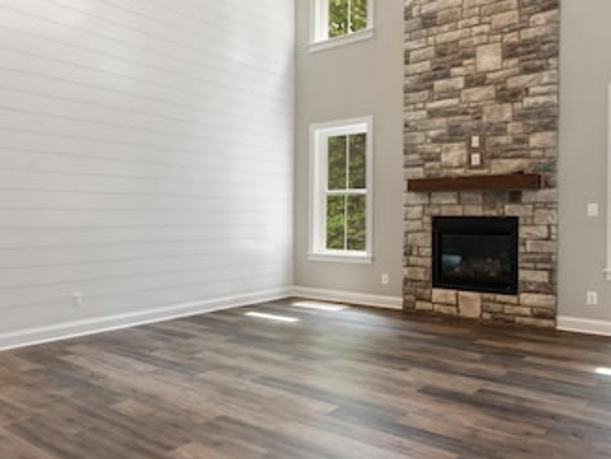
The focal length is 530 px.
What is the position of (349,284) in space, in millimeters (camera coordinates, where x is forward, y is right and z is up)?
(6772, 563, -690)

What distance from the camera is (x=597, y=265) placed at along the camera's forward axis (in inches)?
199

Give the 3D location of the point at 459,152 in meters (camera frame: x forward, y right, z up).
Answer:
(5.85, 1.71, 0.86)

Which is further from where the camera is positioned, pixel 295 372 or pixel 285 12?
pixel 285 12

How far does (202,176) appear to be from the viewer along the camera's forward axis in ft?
19.8

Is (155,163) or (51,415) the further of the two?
(155,163)

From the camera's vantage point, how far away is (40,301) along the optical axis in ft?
15.3

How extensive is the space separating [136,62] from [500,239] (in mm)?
4141

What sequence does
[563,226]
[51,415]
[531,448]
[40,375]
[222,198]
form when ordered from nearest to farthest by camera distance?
[531,448] < [51,415] < [40,375] < [563,226] < [222,198]

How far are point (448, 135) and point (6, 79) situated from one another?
171 inches

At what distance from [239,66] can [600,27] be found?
3909 mm

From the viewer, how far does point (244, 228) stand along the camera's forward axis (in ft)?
21.7

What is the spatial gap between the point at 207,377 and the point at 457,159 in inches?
144

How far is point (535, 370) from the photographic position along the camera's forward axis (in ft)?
12.7

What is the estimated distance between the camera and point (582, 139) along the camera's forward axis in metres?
5.13

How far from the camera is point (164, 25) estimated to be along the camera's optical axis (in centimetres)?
557

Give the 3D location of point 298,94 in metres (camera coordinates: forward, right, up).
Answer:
(7.30, -0.08, 1.87)

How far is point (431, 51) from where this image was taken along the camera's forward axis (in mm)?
6064

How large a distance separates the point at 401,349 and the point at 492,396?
1.20 metres

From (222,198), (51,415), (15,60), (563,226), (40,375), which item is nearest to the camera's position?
(51,415)

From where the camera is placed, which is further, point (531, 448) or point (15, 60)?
point (15, 60)

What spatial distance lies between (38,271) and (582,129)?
520 centimetres

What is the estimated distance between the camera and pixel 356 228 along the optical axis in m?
6.83
